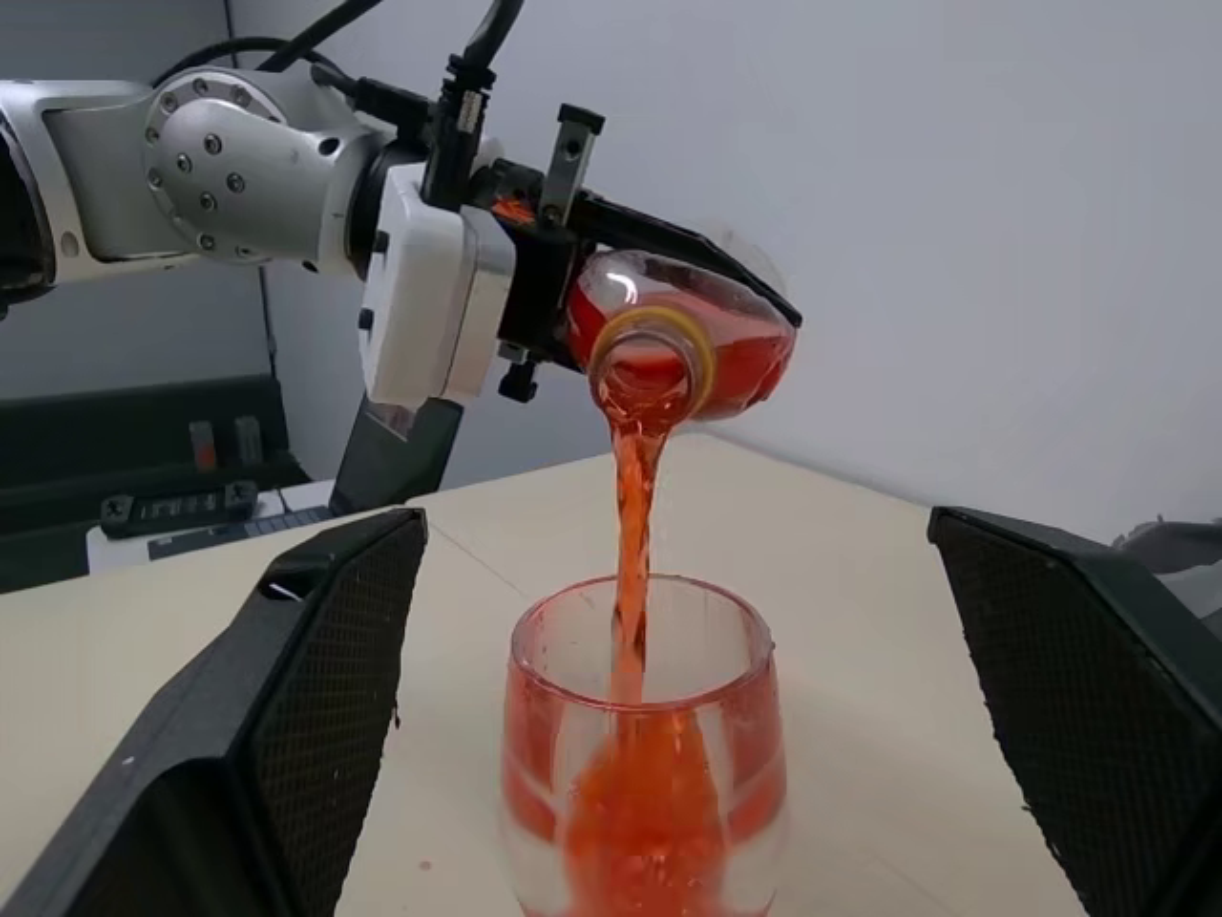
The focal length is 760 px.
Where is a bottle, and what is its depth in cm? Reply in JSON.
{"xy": [676, 344], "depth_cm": 19.9}
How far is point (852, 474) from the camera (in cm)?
76.7
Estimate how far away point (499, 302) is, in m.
0.18
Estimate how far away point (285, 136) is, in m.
0.21
